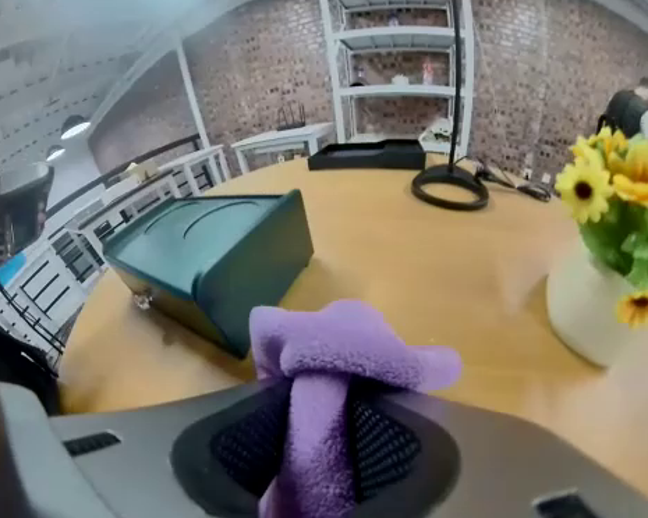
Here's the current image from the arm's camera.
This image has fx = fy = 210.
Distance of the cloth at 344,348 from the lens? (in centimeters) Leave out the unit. 7.9
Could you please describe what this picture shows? A gripper holds a purple cloth over a wooden table with a green box, a vase of yellow flowers and a black stand on it, with white shelves and a brick wall behind.
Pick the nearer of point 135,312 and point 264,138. point 135,312
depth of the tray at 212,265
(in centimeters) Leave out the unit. 12.3
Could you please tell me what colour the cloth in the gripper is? The cloth is purple.
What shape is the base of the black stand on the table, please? A round ring
